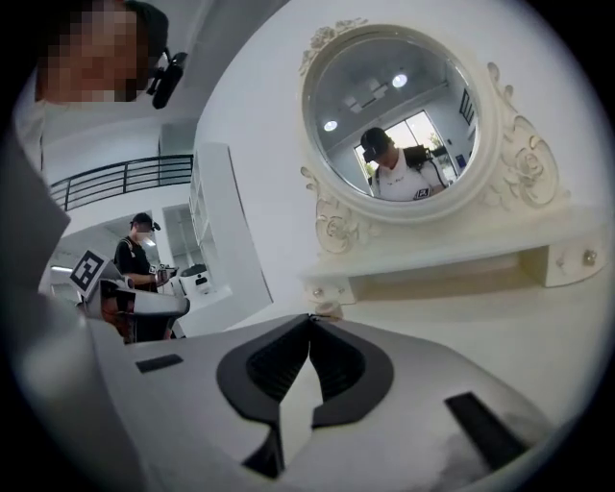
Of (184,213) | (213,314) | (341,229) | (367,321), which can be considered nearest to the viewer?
(367,321)

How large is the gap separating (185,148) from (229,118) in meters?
3.546

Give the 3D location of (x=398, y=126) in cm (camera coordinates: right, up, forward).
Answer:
(22.2, 29.1, 26.2)

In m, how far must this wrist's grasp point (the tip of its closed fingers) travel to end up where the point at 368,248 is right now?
0.321

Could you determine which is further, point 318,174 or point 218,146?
point 218,146

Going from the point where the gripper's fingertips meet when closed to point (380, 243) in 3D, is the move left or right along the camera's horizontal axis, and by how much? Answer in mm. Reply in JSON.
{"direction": "right", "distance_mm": 193}

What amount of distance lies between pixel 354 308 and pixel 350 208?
25.2 cm

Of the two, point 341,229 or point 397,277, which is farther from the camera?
point 341,229

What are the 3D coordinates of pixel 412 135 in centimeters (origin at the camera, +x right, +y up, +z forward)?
(24.7, 25.6, 24.8)

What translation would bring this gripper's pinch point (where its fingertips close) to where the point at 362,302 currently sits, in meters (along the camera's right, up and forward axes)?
(0.136, -0.084, 0.210)

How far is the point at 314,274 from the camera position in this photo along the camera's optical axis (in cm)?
35.7

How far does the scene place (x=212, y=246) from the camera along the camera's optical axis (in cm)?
135.3

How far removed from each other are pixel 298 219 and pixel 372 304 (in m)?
0.437

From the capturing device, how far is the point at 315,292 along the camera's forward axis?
36.7cm

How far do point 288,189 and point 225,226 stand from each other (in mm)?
550

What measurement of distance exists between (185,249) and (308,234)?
448.0 centimetres

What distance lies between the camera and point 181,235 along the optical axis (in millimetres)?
3225

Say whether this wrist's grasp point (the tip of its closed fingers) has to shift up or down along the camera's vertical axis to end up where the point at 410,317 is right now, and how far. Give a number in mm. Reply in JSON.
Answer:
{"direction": "down", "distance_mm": 77}

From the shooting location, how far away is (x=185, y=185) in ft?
7.708

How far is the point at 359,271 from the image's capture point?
0.278 m

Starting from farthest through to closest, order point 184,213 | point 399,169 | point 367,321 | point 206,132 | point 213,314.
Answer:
point 184,213, point 206,132, point 213,314, point 399,169, point 367,321

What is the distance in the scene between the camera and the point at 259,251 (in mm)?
954

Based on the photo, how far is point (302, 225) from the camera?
0.603 m

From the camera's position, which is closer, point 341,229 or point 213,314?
point 341,229

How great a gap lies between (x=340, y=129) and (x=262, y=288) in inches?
39.26

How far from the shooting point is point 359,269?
11.02 inches

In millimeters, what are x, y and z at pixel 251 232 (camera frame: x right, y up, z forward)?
(-401, 88, 981)
